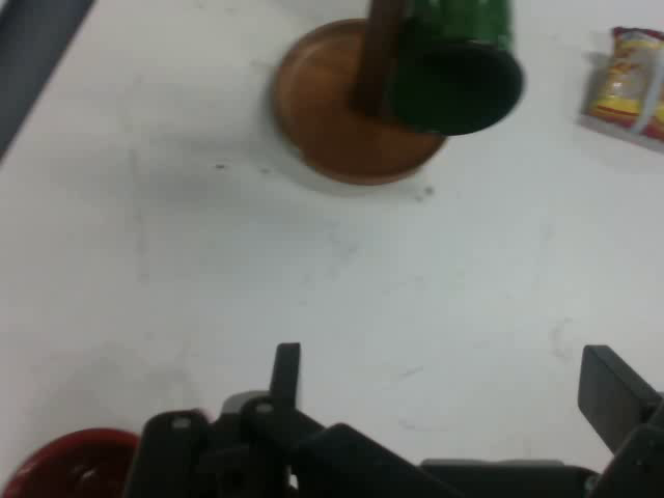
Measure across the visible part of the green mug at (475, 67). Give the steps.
Physical size ≈ 7.7 cm
Endpoints: (395, 67), (520, 67)
Size in the image = 520 − 395 = 125 px
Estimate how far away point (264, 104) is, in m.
0.517
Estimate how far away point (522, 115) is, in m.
0.532
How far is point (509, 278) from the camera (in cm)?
48.4
